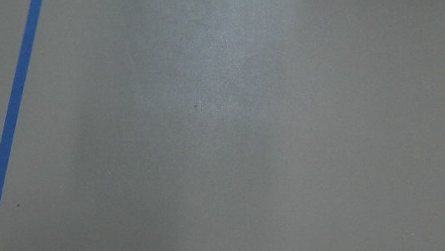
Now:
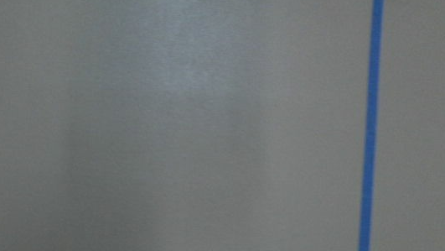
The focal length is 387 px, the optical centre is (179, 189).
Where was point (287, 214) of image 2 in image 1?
out of view
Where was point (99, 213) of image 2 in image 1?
[191, 241]
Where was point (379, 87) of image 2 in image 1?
out of view
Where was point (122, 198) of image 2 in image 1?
[215, 228]
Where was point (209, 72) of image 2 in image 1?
[306, 108]
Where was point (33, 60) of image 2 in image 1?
[135, 85]
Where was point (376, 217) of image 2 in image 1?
out of view
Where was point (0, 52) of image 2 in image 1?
[104, 76]
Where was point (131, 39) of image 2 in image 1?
[232, 71]
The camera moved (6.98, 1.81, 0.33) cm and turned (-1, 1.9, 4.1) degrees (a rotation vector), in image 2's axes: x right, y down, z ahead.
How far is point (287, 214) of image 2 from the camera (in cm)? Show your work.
In image 1: out of view, so can't triangulate
Depth by eye ≈ 33.6 cm
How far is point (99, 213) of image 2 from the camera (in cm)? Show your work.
In image 1: (191, 241)
Lens distortion: small
Corrected for the turn = (191, 241) rotated by (1, -1.9, -4.1) degrees = (182, 234)
Shift in x = 182 - 99 = 83 px
Pixels from centre = 182 - 179 = 3 px
Depth = (focal length × move right - pixels from centre × move ahead) / shift = (387 × 6.98 - 3 × 0.33) / 83 = (2701.26 - 0.99) / 83 = 2700.27 / 83 = 32.5 cm
